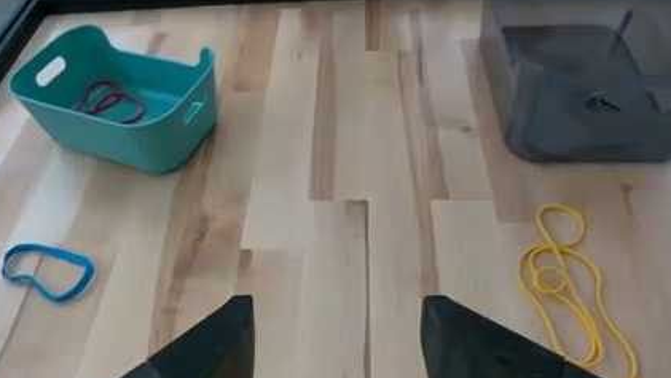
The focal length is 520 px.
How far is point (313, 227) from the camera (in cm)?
36.1
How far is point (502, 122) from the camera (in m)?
0.394
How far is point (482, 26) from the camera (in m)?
0.475
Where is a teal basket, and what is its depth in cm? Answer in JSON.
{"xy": [152, 144], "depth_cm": 37.3}
